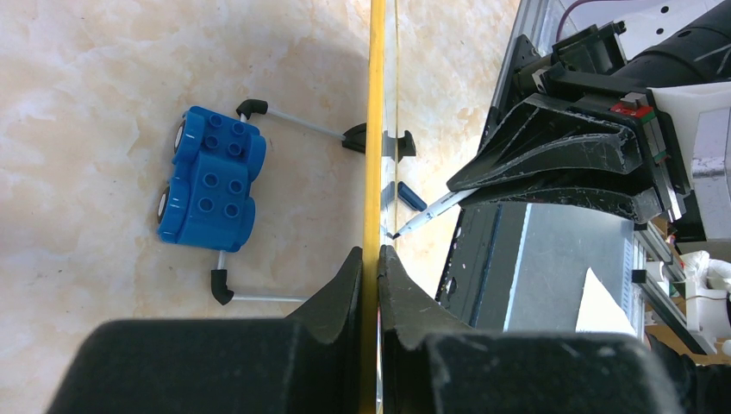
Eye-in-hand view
When the spot at (474, 165) and the spot at (685, 300) are compared by distance to the camera, the closer is the spot at (474, 165).
The depth offset of the spot at (242, 316) relative to the spot at (288, 367) is 23.5 centimetres.
Measured point to point, the spot at (474, 165) and the spot at (463, 260) are 19.6 centimetres apart.
From where the picture was taken, the spot at (463, 260) is about 43.7 centimetres away.
The spot at (705, 184) is at a depth of 13.6 centimetres.
